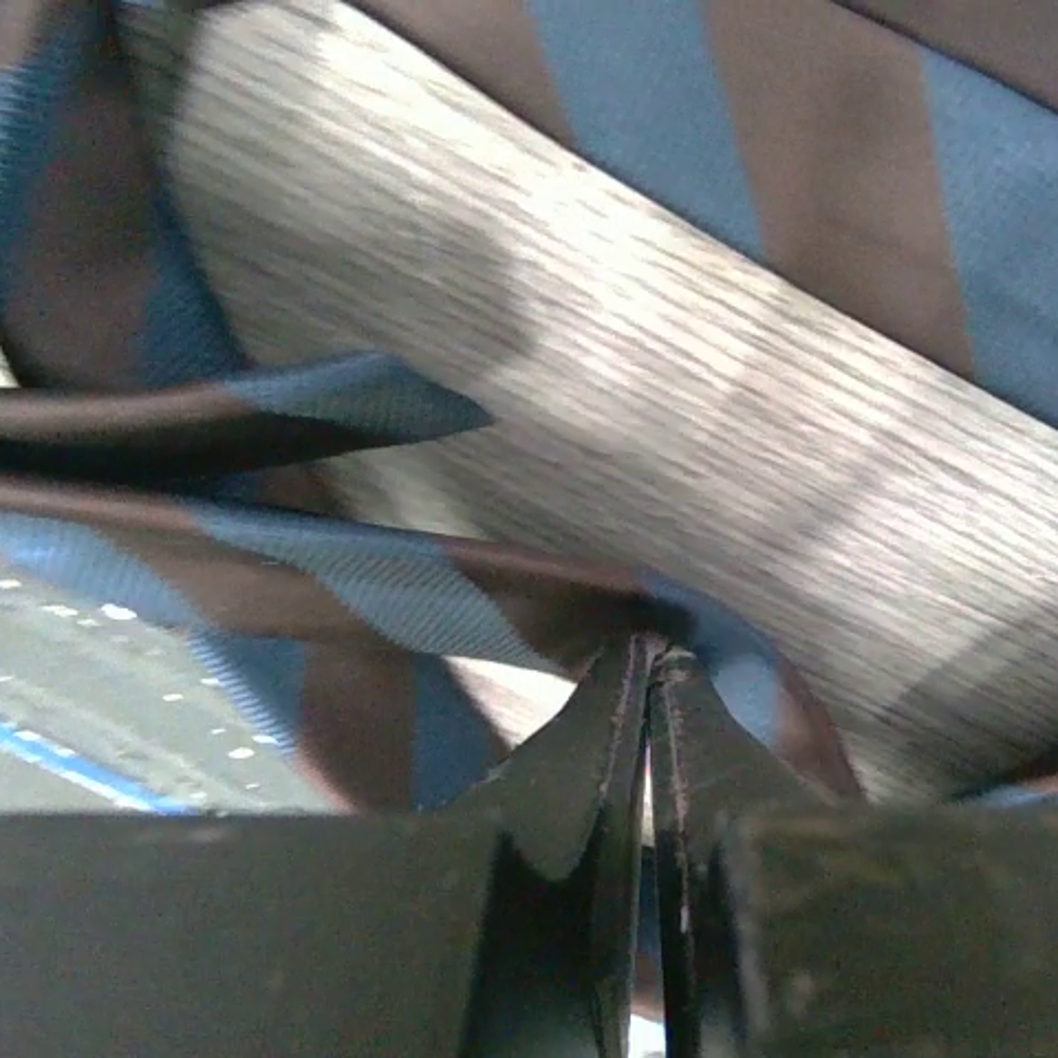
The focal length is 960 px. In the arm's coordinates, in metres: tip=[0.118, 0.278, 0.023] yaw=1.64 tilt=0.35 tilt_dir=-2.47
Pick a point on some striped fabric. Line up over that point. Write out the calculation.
Striped fabric: pixel (995, 166)
Where the gripper would land: (662, 601)
Gap right in the image: about 0.041 m
Gap up in the image: about 0.072 m
Image right, in the arm's axes = (cos(yaw), sin(yaw)) = (cos(1.64), sin(1.64)) = (-0.069, 0.998)
Image up, in the arm's axes = (-sin(yaw), cos(yaw)) = (-0.998, -0.069)
Move = gap right * image right + gap up * image up = 0.041 * (-0.069, 0.998) + 0.072 * (-0.998, -0.069) = (-0.075, 0.036) m
Goal = tip + move = (0.118, 0.278) + (-0.075, 0.036) = (0.043, 0.314) m
Distance to move = sqrt((-0.075)^2 + 0.036^2) = 0.083 m
Lined up before moving (within 0.02 m)? 0.083 >= 0.02, so no
